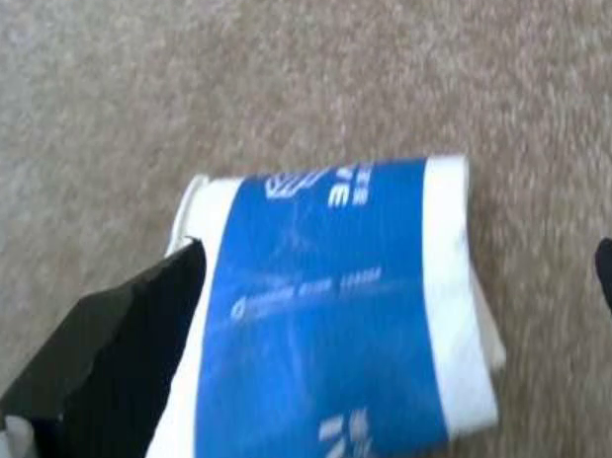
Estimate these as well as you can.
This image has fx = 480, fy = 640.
depth excess of the spot at 320,319 over the spot at 609,279 - 6.4 cm
the spot at 168,97 to the blue-white packet at pixel 335,330 dist - 17.4 cm
sensor-to-blue-white packet at pixel 335,330 distance - 16.9 cm
the spot at 323,259 range from camera - 18.2 cm
range delta the spot at 191,28 minus the spot at 457,328 - 15.5 cm
farther of the spot at 402,364 and the spot at 168,97 - the spot at 168,97
Euclidean distance the spot at 457,328 to the spot at 402,364 - 2.1 cm
